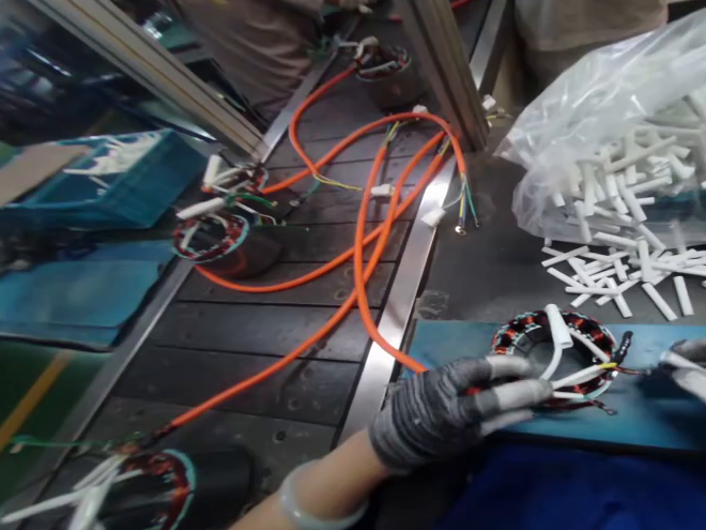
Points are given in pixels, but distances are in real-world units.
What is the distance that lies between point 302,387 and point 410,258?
27.6 centimetres

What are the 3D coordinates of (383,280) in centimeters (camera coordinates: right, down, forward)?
(4.2, 2.9, 52.5)

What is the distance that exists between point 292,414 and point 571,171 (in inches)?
19.44

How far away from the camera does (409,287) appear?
487mm

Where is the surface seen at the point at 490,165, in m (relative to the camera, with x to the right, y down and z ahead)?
(0.217, -0.223, 0.551)

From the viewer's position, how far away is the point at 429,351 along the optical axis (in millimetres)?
401

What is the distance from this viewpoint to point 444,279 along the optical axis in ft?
1.51

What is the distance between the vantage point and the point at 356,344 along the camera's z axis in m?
0.48

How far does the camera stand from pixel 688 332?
0.806 feet

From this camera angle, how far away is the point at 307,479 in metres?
0.29

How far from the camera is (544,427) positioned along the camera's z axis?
0.917 ft

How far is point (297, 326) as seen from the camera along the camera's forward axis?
1.841 feet

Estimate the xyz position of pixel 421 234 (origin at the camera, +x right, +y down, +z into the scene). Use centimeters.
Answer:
(10.1, -6.4, 53.9)

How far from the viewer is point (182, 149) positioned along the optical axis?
3.214 ft
